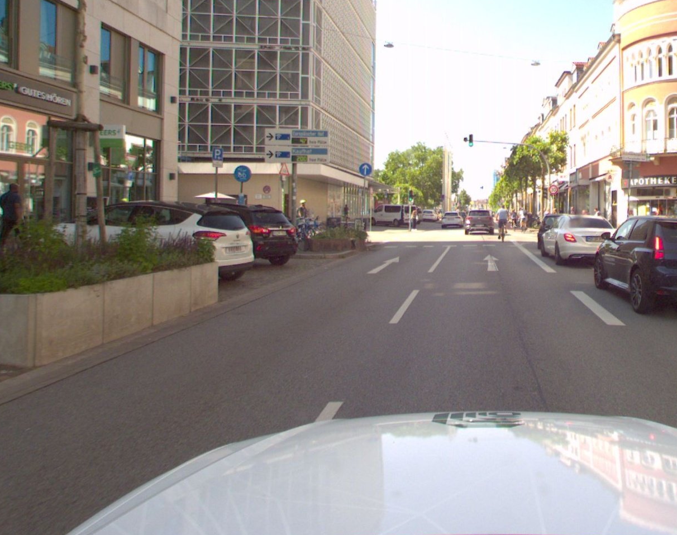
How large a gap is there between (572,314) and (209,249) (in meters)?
6.05

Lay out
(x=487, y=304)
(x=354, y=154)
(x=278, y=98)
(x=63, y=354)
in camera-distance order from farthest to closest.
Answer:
(x=354, y=154)
(x=278, y=98)
(x=487, y=304)
(x=63, y=354)

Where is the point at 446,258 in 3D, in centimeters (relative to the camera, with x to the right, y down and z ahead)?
(343, -26, 1684)

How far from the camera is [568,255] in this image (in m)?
13.6

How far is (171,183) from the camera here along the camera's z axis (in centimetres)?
2571

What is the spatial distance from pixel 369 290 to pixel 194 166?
33.4m

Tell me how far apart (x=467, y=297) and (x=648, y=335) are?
11.5 feet

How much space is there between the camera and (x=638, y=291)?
7228 millimetres

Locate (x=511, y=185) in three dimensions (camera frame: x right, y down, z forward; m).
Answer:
(22.90, -10.61, 68.06)

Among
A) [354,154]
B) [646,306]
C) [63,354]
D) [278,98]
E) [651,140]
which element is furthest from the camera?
[354,154]

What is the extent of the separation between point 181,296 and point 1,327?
105 inches

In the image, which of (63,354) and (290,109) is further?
(290,109)

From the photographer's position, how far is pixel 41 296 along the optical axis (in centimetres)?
650

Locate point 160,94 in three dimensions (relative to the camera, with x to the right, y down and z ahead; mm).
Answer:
(-7196, -7316, 24689)

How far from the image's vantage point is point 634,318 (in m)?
6.99

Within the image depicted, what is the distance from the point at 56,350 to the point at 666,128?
112 feet

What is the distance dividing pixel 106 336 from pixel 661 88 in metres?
34.1

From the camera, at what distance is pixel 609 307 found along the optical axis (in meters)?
7.92

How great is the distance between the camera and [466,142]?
3602cm

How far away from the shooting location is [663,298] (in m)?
6.95

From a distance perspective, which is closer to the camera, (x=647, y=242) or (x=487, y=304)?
(x=647, y=242)

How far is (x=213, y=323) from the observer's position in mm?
8379

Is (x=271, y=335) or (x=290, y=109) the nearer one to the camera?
(x=271, y=335)
